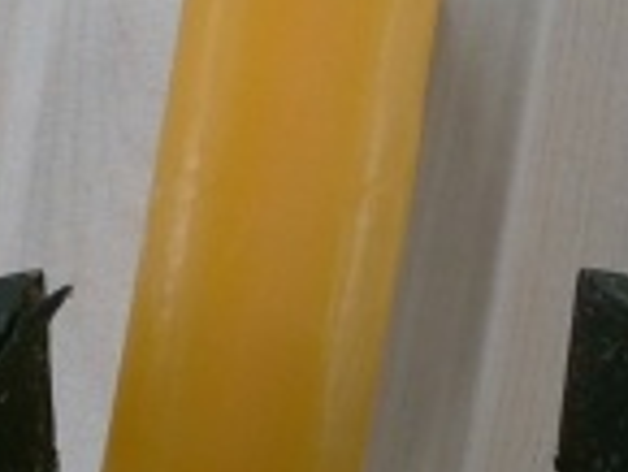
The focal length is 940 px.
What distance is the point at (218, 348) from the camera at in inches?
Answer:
~4.1 in.
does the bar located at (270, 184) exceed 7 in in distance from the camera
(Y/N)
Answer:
N.
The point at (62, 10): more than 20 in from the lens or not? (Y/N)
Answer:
N.
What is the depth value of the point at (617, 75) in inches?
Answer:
~6.7 in.
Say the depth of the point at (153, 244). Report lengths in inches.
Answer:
~4.2 in.
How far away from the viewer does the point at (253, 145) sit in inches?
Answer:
~4.1 in.
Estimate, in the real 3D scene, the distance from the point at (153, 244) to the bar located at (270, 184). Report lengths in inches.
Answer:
~0.6 in.
